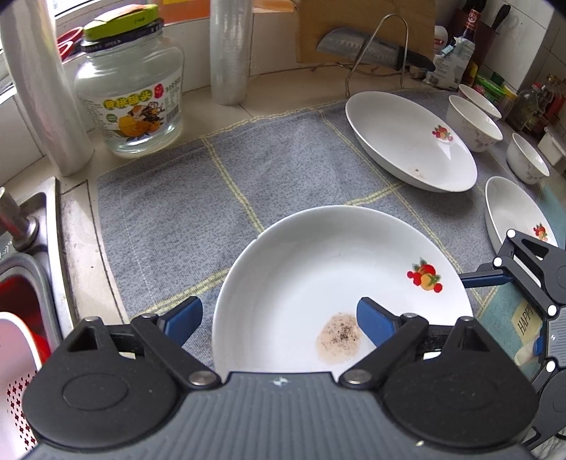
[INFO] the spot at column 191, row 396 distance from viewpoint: 0.052 meters.
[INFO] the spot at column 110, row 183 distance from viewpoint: 0.210 meters.
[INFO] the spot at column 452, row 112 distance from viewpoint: 0.299 meters.
